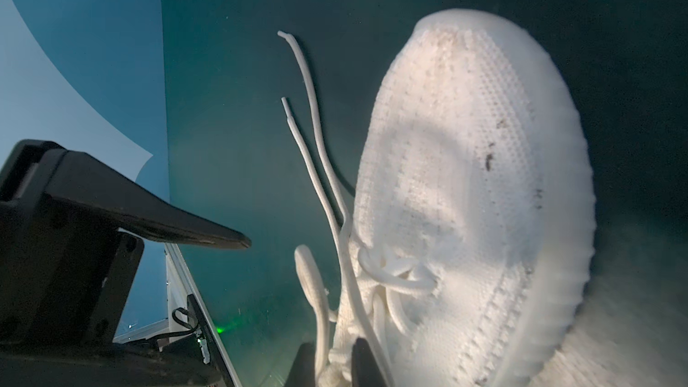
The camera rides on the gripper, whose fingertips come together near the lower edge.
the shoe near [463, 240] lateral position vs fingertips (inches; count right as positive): 1.9
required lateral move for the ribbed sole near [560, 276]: right
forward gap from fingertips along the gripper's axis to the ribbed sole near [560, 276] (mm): 13
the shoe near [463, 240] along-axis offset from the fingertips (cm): 2.7
